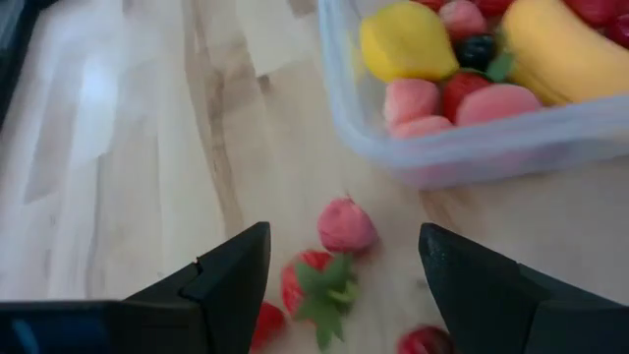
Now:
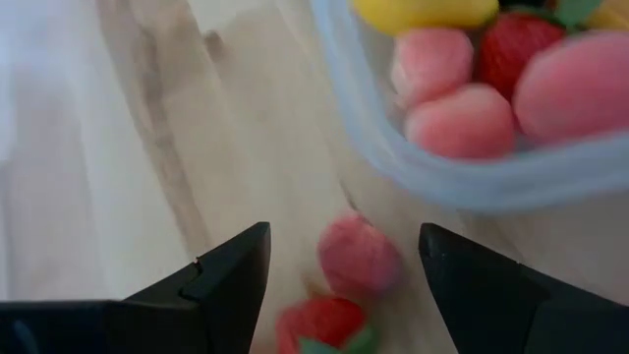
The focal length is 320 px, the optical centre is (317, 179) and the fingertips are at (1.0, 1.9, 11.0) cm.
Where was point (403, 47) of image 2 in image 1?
[391, 89]
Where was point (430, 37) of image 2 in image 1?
[408, 83]
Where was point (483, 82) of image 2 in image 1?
[441, 114]
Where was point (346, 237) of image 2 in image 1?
[336, 208]
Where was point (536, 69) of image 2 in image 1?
[467, 104]
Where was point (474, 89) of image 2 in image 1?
[434, 117]
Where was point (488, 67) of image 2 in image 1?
[446, 106]
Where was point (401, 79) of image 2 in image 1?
[388, 110]
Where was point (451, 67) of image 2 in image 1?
[420, 103]
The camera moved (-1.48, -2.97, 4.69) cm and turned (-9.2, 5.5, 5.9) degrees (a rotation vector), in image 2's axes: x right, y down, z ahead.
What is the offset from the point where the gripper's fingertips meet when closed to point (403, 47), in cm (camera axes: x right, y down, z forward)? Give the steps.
Match in image 1: (391, 89)
Lens distortion: small
Corrected for the turn = (391, 89) rotated by (9.2, -5.5, -5.9) degrees = (350, 26)
Shift in x = 350 − 403 = -53 px
Pixels from centre = 350 − 317 = 33 px
Depth = (focal length × move right − pixels from centre × move ahead) / shift = (320 × (-1.48) − 33 × 4.69) / (-53) = (-473.6 − 154.77) / (-53) = -628.37 / (-53) = 11.9 cm
Right of the camera = (x − centre x) × depth / focal length = (403 − 317) × 11.9 / 320 = 3.2 cm
Down from the camera = (y − centre y) × depth / focal length = (47 − 179) × 11.9 / 320 = -4.9 cm
Offset = (right, down, depth) − fingertips = (3.2, -4.9, 11.9) − (1.0, 1.9, 11.0) = (2.2, -6.8, 0.9) cm
Between the fingers? no
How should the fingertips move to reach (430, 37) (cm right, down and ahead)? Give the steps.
Match in image 1: (408, 83)
Lens distortion: small
Corrected for the turn = (408, 83) rotated by (9.2, -5.5, -5.9) degrees = (367, 19)
Shift in x = 367 − 430 = -63 px
Pixels from centre = 367 − 317 = 50 px
Depth = (focal length × move right − pixels from centre × move ahead) / shift = (320 × (-1.48) − 50 × 4.69) / (-63) = (-473.6 − 234.5) / (-63) = -708.1 / (-63) = 11.2 cm
Right of the camera = (x − centre x) × depth / focal length = (430 − 317) × 11.2 / 320 = 4.0 cm
Down from the camera = (y − centre y) × depth / focal length = (37 − 179) × 11.2 / 320 = -5.0 cm
Offset = (right, down, depth) − fingertips = (4.0, -5.0, 11.2) − (1.0, 1.9, 11.0) = (3.0, -6.9, 0.2) cm
Between the fingers? no
